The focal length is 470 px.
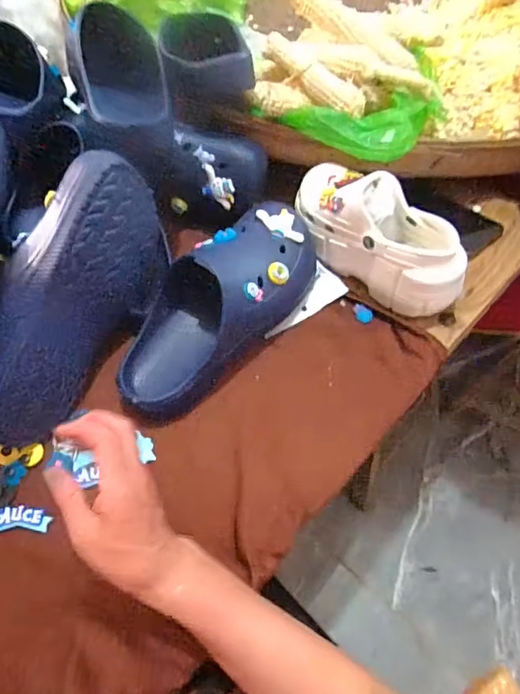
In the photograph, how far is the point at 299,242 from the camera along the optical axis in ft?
1.794

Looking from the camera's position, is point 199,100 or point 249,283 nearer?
point 249,283

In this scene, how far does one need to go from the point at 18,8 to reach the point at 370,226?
0.685 metres

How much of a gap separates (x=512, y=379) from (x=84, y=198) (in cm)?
92.9

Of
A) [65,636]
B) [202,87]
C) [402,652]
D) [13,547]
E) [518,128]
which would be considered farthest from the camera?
[402,652]

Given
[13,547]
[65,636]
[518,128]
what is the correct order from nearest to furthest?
[65,636]
[13,547]
[518,128]

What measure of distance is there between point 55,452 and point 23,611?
144mm

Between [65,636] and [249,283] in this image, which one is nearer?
[65,636]

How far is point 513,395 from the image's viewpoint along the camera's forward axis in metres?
1.024

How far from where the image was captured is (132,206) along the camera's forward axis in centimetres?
50.3

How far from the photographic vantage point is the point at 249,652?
35.3cm

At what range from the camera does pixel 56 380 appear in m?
0.494

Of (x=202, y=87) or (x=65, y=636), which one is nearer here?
(x=65, y=636)

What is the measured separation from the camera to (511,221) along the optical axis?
2.052ft

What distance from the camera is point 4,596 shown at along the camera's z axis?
1.386 ft

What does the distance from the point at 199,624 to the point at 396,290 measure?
37.7cm

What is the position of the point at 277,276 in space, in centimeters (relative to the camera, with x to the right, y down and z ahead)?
(1.9, -7.7, 51.7)

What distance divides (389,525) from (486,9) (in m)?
1.005

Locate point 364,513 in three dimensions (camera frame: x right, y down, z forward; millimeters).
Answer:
(227, 362, 1029)

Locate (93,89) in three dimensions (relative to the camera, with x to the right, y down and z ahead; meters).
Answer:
(-0.188, -0.290, 0.533)

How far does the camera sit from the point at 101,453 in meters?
0.346

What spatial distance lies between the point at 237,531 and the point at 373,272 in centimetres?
31.8

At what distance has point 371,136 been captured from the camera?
1.943ft
